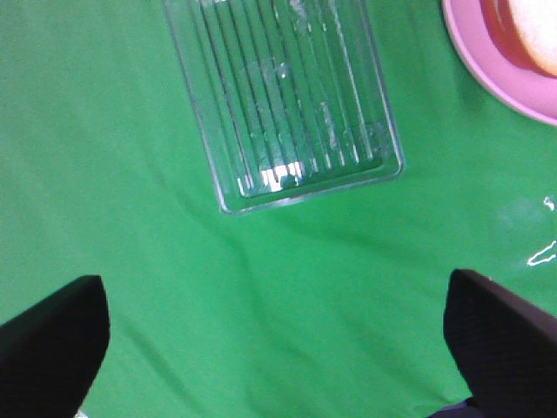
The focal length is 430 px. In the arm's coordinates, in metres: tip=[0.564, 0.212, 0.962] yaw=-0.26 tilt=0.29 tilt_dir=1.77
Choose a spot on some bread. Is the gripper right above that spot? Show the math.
Bread: at (520, 25)
Where the gripper would land: (307, 200)
Gap right in the image ≈ 0.142 m
Gap up in the image ≈ 0.128 m
Image right, in the arm's axes = (cos(yaw), sin(yaw)) = (cos(-0.26), sin(-0.26)) = (0.966, -0.257)
Image up, in the arm's axes = (-sin(yaw), cos(yaw)) = (0.257, 0.966)
Move = gap right × image right + gap up × image up = 0.142 × (0.966, -0.257) + 0.128 × (0.257, 0.966) = (0.170, 0.087) m
Goal = tip + move = (0.564, 0.212) + (0.170, 0.087) = (0.734, 0.299) m
Distance to move = √(0.170² + 0.087²) = 0.191 m
Lined up (within 0.02 m)? 0.191 ≥ 0.02, so no
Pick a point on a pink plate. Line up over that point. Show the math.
Pink plate: at (528, 91)
Where the gripper would land: (307, 200)
Gap right in the image ≈ 0.153 m
Gap up in the image ≈ 0.084 m
Image right, in the arm's axes = (cos(yaw), sin(yaw)) = (cos(-0.26), sin(-0.26)) = (0.966, -0.257)
Image up, in the arm's axes = (-sin(yaw), cos(yaw)) = (0.257, 0.966)
Move = gap right × image right + gap up × image up = 0.153 × (0.966, -0.257) + 0.084 × (0.257, 0.966) = (0.169, 0.042) m
Goal = tip + move = (0.564, 0.212) + (0.169, 0.042) = (0.733, 0.254) m
Distance to move = √(0.169² + 0.042²) = 0.174 m
Already lined up (within 0.02 m)? 0.174 ≥ 0.02, so no
